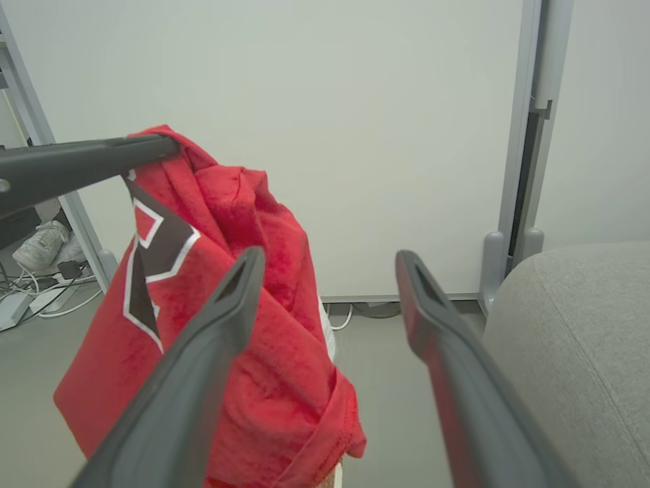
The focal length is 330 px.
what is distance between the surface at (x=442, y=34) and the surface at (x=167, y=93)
0.517 m
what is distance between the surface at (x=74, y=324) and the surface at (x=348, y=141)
0.977 m
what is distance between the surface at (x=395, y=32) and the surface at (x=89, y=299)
1.192 m
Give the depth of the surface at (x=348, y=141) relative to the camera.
0.642 m
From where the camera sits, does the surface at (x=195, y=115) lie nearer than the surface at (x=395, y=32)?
No
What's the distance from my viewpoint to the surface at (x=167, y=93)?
0.643 m
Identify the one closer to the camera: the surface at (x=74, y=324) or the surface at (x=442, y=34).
The surface at (x=442, y=34)
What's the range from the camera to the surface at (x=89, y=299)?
1.104 m
